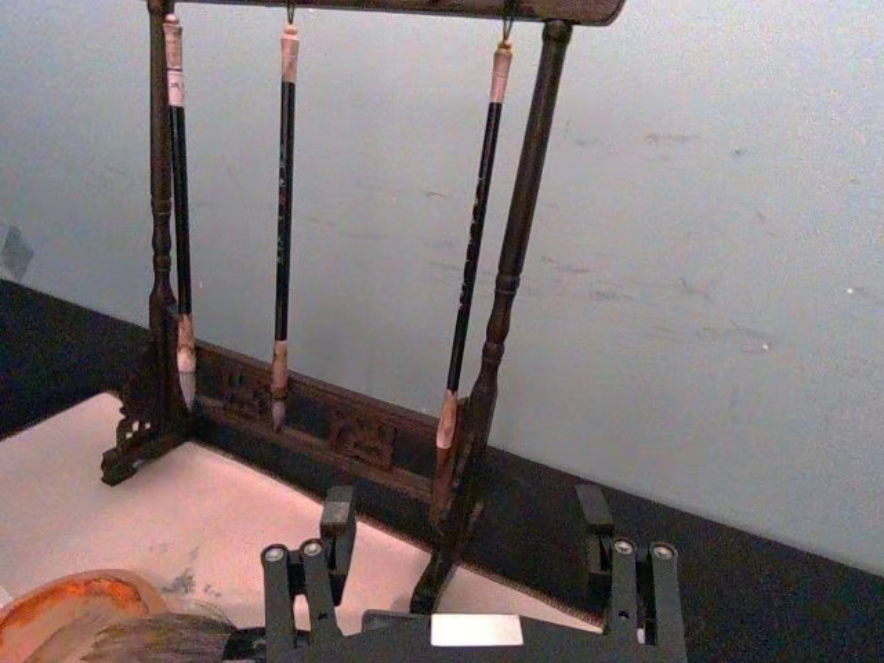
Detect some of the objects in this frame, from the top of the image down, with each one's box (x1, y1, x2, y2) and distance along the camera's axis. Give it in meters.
- dark wooden brush stand: [101, 0, 624, 612]; 0.374 m
- black calligraphy brush: [163, 14, 196, 409]; 0.318 m
- black calligraphy brush: [431, 21, 512, 521]; 0.252 m

